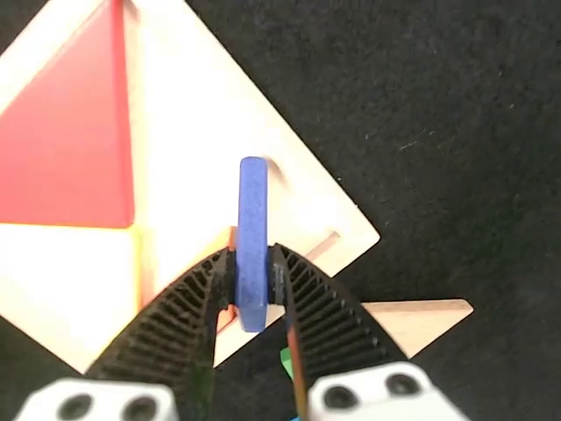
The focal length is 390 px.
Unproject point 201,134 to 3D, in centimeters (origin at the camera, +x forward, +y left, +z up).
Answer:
(13.1, 2.9, 2.5)

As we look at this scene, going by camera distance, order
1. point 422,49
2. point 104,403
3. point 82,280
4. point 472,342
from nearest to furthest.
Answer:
point 104,403, point 422,49, point 82,280, point 472,342

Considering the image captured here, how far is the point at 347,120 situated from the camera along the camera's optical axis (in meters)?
0.13

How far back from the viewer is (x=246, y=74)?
4.93 inches

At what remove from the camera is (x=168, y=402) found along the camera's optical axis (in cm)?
7.2

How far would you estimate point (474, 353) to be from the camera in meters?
0.17

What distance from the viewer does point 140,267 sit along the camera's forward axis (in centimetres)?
14.7

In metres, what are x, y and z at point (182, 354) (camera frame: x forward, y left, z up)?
(0.086, 0.023, -0.031)

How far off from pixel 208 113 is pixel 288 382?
117 mm

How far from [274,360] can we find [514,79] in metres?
0.14

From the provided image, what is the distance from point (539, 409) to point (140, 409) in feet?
0.63

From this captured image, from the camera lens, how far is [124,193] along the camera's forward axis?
0.14 metres

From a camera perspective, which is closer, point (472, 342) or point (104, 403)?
point (104, 403)

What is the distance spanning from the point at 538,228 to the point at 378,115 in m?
0.08

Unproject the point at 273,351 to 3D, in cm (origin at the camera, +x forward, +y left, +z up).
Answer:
(16.5, 0.7, -5.8)

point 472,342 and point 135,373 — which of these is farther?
point 472,342

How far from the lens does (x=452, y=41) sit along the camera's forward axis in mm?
125

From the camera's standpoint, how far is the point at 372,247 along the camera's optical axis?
15.0 cm

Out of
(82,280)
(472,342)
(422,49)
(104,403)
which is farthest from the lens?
(472,342)

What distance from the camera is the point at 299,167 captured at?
0.14 m

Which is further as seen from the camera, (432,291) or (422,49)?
(432,291)

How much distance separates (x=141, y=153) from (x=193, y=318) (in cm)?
6.4

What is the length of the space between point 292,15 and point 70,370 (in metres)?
0.16
